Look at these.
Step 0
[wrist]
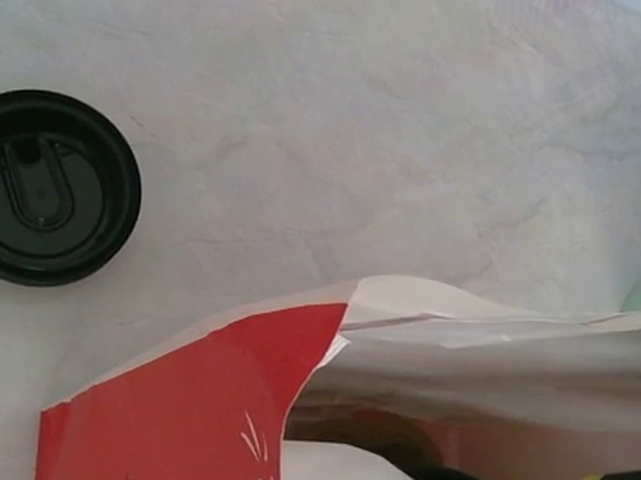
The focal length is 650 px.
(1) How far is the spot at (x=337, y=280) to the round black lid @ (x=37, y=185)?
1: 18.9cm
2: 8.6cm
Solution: 1
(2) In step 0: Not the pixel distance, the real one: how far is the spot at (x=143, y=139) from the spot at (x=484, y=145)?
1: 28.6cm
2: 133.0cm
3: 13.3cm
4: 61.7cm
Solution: 1
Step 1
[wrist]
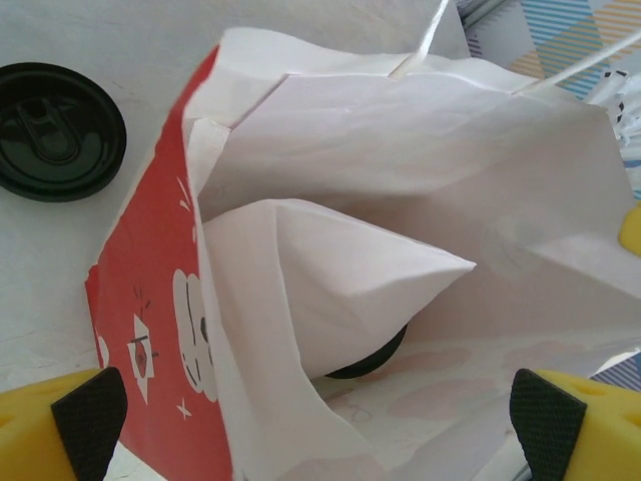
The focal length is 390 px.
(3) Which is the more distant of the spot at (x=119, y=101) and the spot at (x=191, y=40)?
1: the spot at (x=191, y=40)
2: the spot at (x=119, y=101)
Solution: 1
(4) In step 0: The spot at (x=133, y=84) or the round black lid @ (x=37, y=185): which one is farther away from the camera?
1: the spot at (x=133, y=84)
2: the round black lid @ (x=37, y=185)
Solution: 1
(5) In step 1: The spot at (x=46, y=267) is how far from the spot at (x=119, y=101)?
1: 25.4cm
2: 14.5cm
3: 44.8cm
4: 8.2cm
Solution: 2
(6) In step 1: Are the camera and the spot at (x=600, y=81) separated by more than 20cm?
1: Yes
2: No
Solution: 1
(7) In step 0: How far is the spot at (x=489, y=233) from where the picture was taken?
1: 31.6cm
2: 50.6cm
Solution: 2
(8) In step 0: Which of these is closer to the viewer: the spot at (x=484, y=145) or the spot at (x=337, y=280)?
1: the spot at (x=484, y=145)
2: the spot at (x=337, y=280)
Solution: 2
